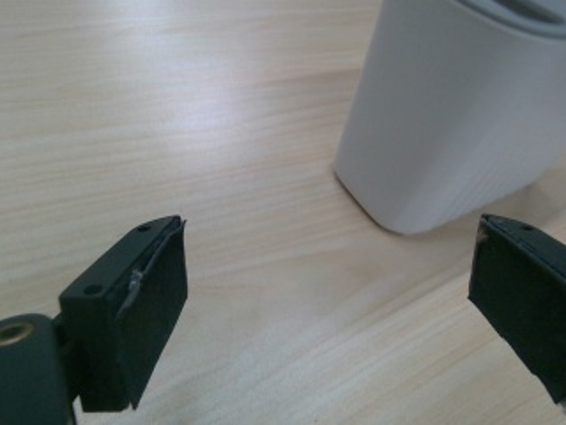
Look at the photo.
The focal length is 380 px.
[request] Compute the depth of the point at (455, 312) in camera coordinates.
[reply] 17.9 centimeters
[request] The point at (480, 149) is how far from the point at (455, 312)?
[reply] 7.7 centimeters
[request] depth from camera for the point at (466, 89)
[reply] 13.6 centimeters
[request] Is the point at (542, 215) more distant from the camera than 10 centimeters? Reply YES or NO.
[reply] YES
